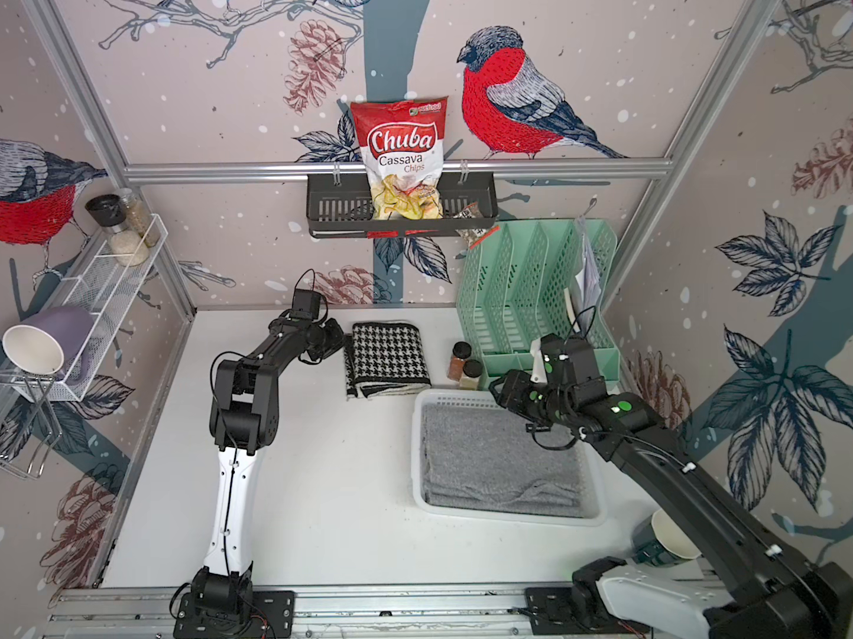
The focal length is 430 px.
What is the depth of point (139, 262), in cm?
87.2
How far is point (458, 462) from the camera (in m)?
0.834
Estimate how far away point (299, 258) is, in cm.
117.7
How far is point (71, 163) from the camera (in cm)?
82.2
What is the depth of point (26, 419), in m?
0.719
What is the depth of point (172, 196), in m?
1.022
